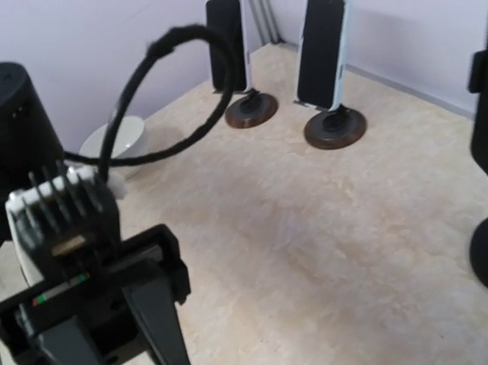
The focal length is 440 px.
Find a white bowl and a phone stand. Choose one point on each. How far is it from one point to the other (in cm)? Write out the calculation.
White bowl: at (132, 139), depth ≈ 71.0 cm
Phone stand: at (332, 130), depth ≈ 62.6 cm
Gap in the image plane ≈ 32.0 cm
Depth gap = 71.0 − 62.6 = 8.4 cm
Total distance = √(gap in the image plane² + depth gap²) = √(32.0² + 8.4²) = 33.1 cm
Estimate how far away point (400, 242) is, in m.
0.475
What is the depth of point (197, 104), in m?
0.809
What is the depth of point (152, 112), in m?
0.880
